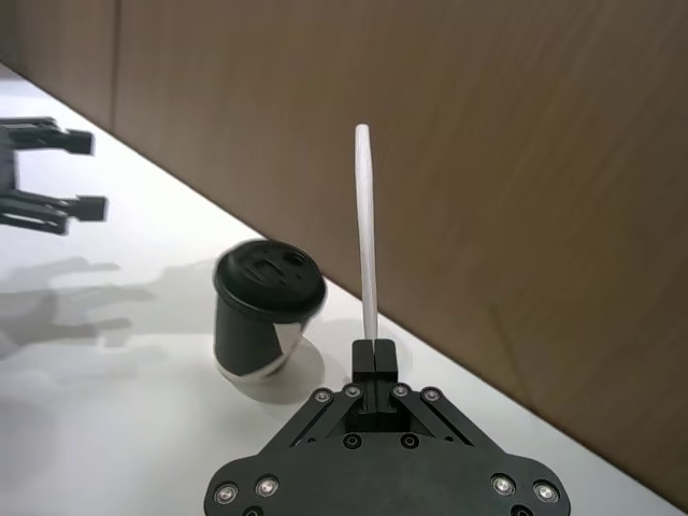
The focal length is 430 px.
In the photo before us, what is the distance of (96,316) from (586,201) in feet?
1.44

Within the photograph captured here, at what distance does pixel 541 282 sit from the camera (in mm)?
404

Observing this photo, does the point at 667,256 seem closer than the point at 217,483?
No

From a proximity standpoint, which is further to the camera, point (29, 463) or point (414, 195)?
point (414, 195)

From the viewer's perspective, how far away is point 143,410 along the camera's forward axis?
314 millimetres

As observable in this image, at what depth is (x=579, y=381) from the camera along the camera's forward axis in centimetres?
41.6

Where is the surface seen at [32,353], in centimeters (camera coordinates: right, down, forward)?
(-23.8, 7.3, 32.0)

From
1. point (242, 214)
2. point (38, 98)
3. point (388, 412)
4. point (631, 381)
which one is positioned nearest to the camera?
point (388, 412)

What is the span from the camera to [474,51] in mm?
368

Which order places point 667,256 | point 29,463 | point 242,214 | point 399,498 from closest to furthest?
1. point 399,498
2. point 29,463
3. point 667,256
4. point 242,214

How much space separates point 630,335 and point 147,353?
0.43 metres

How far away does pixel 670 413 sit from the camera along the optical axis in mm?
384

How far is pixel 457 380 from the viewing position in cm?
45.7

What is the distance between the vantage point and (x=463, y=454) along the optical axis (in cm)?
10.8

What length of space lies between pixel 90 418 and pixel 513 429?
0.38 metres

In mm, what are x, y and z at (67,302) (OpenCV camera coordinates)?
(-244, 40, 370)

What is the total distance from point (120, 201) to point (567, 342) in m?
0.53

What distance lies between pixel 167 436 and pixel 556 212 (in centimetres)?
36.7

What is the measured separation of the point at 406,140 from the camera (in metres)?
0.42

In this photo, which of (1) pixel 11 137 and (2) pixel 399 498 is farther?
(1) pixel 11 137

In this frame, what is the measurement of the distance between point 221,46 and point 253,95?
0.07 m

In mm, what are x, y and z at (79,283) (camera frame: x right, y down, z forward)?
(-248, 24, 393)

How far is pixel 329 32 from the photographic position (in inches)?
16.85
